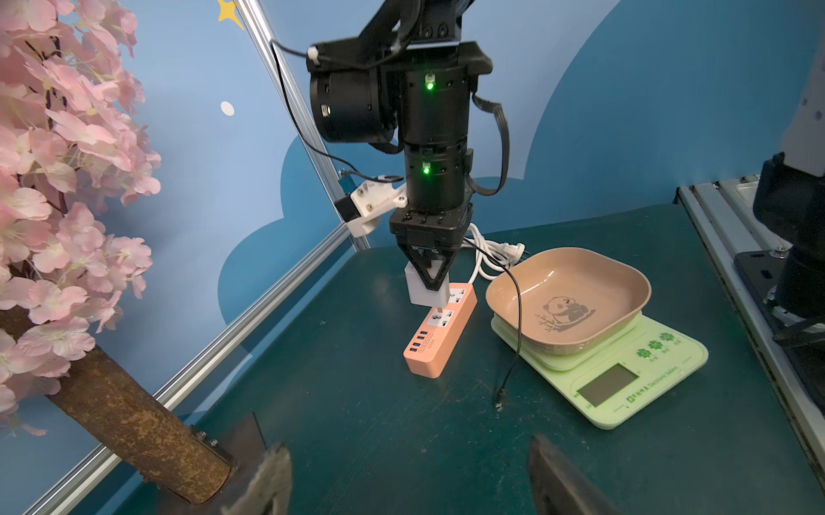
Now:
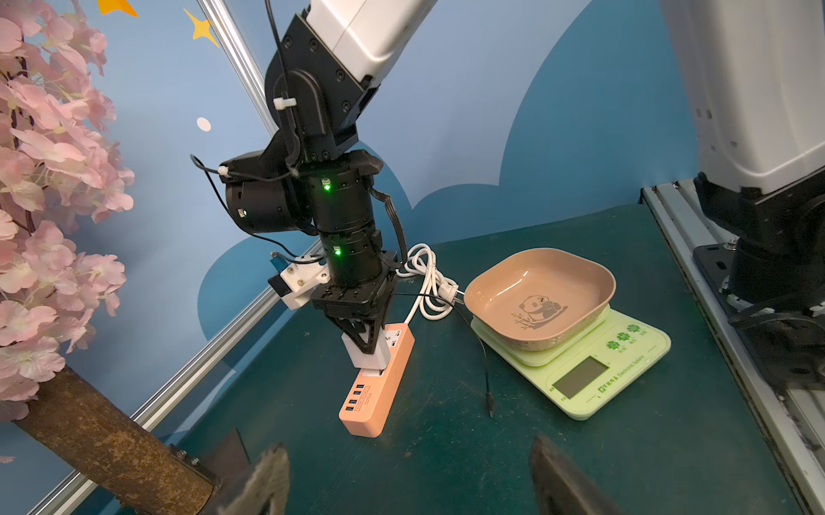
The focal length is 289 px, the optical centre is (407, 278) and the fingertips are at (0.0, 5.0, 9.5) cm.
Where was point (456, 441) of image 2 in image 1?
[474, 442]
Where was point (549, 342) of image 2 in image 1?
[576, 347]
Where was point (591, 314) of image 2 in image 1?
[623, 320]
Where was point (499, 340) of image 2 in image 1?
[521, 341]
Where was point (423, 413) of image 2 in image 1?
[440, 411]
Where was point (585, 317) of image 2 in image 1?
[617, 323]
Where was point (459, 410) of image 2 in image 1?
[477, 410]
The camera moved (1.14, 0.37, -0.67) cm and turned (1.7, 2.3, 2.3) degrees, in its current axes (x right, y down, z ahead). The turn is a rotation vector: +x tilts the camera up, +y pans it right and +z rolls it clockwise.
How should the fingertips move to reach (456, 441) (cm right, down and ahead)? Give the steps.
In image 1: (474, 442)
Lens distortion: small, but non-square pixels can throw off triangulation
Depth ≈ 30.0 cm
Right of the camera ≈ 5.2 cm
Down from the camera ≈ 15.8 cm
From the fingertips = (right, down, depth) − fingertips = (5.2, 15.8, 30.0) − (0.0, 5.0, 9.5) = (5.2, 10.8, 20.5) cm
Between the fingers? no
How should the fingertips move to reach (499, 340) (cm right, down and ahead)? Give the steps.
In image 1: (521, 341)
Lens distortion: small
With the camera's turn undone = (521, 341) rotated by (-1.7, -2.3, -2.3) degrees = (511, 345)
Shift in x = 511 − 499 = 12 px
Pixels from centre = 511 − 407 = 104 px
Depth = (focal length × move right − pixels from centre × move ahead) ÷ shift = (289 × 1.14 − 104 × (-0.67)) ÷ 12 = (329.46 − (-69.68)) ÷ 12 = 399.14 ÷ 12 = 33.3 cm
Right of the camera ≈ 10.6 cm
Down from the camera ≈ 6.6 cm
From the fingertips = (right, down, depth) − fingertips = (10.6, 6.6, 33.3) − (0.0, 5.0, 9.5) = (10.6, 1.6, 23.8) cm
Between the fingers? no
